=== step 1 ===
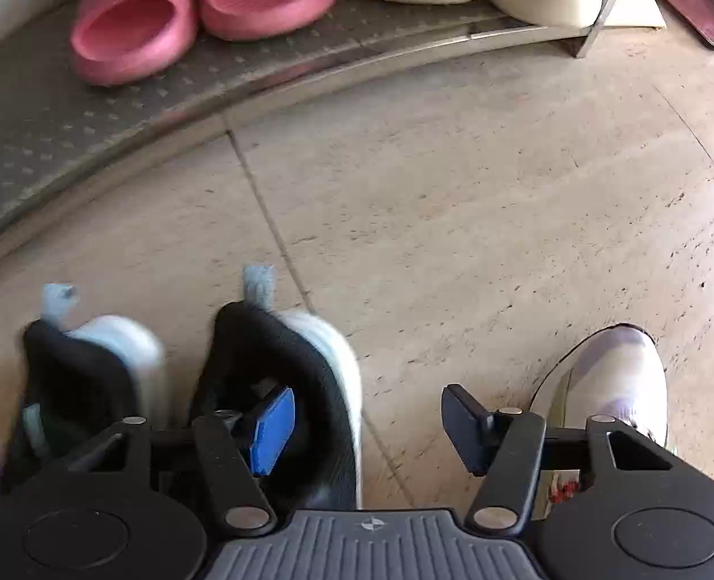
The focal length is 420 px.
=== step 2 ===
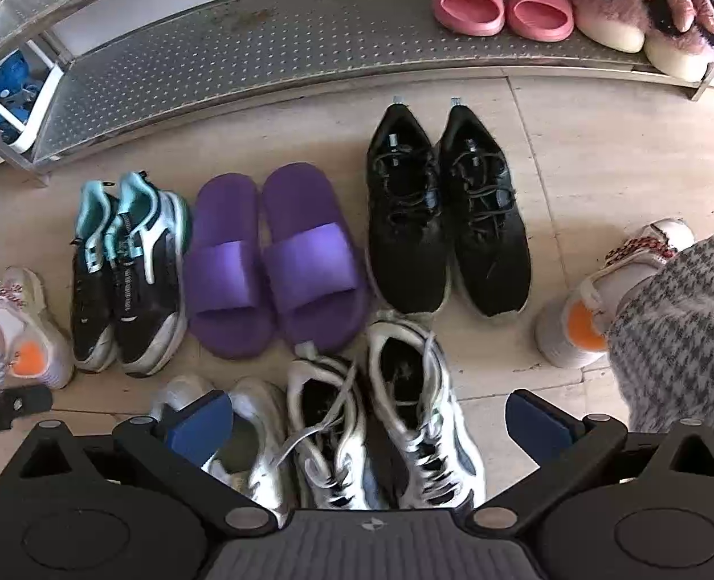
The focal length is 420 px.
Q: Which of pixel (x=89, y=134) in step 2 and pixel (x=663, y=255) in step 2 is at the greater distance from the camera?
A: pixel (x=89, y=134) in step 2
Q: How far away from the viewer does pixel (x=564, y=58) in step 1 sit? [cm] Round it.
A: 40cm
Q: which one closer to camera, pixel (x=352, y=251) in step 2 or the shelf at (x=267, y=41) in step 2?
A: pixel (x=352, y=251) in step 2
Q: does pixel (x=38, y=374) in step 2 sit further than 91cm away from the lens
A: no
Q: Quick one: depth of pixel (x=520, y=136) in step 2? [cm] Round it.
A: 54cm
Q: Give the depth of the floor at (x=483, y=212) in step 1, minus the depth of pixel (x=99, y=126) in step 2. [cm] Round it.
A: -26cm
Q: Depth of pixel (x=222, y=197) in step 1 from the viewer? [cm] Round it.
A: 32cm
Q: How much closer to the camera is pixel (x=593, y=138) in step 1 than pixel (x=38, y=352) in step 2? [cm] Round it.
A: 9cm
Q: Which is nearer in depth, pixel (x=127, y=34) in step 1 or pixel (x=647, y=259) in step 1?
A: pixel (x=127, y=34) in step 1
